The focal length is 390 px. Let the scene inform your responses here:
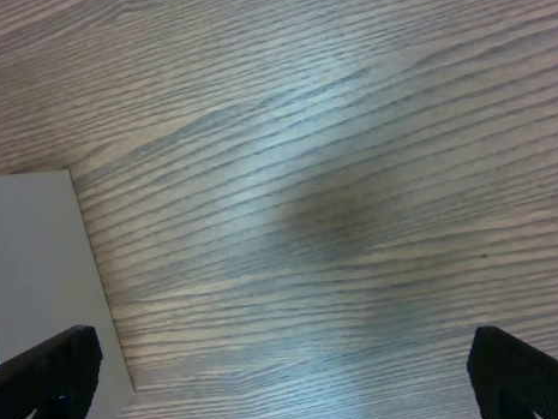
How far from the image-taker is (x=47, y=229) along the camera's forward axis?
253 millimetres

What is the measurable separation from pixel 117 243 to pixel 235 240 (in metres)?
0.092

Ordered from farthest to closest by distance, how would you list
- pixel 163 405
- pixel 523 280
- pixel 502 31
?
pixel 163 405 → pixel 523 280 → pixel 502 31

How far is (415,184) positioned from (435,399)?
160mm

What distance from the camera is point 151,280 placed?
0.971ft

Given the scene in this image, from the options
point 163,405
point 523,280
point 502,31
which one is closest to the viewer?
point 502,31

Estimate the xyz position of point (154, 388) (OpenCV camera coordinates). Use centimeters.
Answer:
(-10.0, 14.3, 31.1)

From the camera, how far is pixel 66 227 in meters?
0.274

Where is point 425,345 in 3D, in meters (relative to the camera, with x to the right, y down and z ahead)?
(0.106, 0.098, 0.281)

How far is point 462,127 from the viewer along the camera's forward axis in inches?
10.01

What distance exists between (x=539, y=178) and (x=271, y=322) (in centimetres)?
20.8

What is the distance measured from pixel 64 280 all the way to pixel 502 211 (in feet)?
0.976

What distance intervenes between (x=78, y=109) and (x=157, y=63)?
2.72 inches

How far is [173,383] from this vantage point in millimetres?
308

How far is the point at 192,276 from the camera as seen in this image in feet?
0.957

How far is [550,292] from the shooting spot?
265mm

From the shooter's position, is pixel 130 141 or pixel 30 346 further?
pixel 130 141

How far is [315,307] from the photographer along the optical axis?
285mm

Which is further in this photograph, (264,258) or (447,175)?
(264,258)

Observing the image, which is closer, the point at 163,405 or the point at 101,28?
the point at 101,28

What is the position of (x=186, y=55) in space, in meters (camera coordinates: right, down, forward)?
(-0.064, -0.106, 0.266)

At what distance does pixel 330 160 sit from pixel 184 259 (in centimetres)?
13.0

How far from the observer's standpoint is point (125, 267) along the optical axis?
0.296 metres
